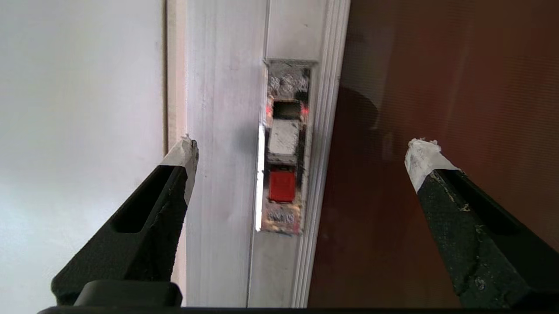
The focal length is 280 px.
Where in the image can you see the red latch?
(282, 186)

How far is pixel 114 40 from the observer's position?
0.347 metres

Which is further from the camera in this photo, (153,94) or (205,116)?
(153,94)

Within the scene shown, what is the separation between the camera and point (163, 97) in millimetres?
363

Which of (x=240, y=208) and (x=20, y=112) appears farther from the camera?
(x=20, y=112)

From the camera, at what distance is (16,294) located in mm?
439

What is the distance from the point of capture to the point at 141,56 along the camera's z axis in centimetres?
35.0

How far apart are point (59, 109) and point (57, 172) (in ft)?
0.294

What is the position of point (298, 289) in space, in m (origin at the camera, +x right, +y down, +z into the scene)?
(0.010, 0.069, 0.147)

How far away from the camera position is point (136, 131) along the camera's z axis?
37.2cm

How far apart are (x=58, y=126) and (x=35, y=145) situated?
47mm

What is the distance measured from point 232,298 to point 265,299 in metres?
0.018

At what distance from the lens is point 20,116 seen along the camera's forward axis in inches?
14.83

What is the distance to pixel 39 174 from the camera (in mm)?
394

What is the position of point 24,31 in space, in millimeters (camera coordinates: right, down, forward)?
(-320, -158, 352)

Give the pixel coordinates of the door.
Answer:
(436, 87)

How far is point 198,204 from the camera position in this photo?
0.147m

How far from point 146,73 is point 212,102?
27.3 cm
